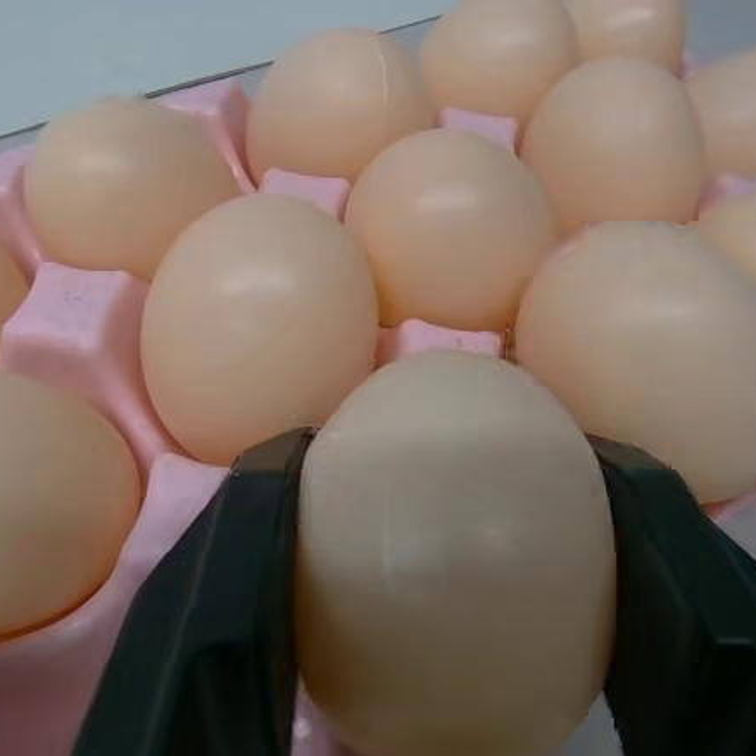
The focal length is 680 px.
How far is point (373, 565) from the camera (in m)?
0.071
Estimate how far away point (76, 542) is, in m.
0.094
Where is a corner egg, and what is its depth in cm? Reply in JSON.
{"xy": [261, 309], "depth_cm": 9.9}
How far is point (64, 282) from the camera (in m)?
0.119
